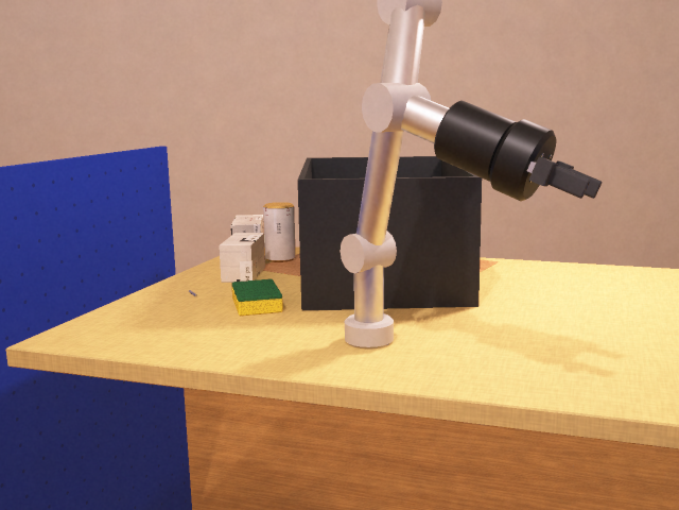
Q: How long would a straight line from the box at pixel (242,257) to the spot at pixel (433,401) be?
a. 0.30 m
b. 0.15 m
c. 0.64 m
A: c
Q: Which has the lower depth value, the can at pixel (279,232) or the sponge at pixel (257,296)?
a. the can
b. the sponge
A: b
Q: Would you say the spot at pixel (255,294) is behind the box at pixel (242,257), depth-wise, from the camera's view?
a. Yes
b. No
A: b
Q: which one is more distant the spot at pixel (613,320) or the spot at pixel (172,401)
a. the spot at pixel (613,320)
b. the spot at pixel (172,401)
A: b
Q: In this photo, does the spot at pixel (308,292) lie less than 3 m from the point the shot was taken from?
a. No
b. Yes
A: b
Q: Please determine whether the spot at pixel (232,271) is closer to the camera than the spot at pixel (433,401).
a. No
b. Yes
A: a
